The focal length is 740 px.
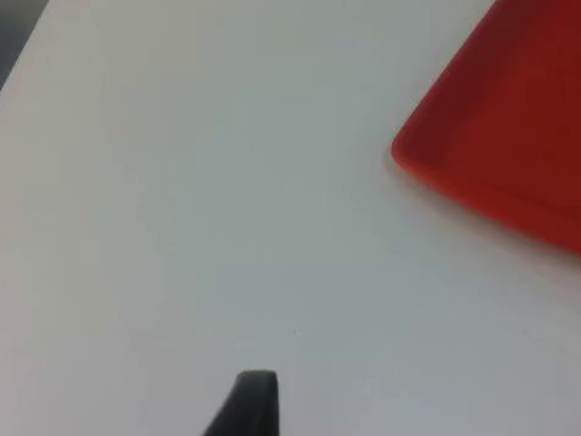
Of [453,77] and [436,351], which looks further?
[453,77]

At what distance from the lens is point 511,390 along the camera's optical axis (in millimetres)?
425

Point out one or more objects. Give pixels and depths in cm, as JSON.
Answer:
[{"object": "tray", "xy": [560, 107], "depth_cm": 57.1}]

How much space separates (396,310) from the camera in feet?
1.516

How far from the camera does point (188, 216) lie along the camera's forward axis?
517 mm

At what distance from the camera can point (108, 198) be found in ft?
1.741

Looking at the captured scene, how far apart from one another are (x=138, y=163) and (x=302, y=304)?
175 mm

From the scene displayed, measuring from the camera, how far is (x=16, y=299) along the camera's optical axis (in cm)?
47.7

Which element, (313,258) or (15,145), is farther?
(15,145)

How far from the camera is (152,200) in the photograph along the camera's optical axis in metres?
0.528

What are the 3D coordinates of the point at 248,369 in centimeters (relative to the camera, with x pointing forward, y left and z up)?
(43.8, 2.5, -8.9)

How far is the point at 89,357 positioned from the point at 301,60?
0.306 m

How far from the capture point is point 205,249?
498mm

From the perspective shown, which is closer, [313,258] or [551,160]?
[313,258]

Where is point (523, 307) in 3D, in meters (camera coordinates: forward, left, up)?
(0.460, -0.144, -0.055)

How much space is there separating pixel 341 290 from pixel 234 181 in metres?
0.121

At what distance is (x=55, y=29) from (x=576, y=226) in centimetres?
46.4

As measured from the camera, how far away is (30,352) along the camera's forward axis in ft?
1.484
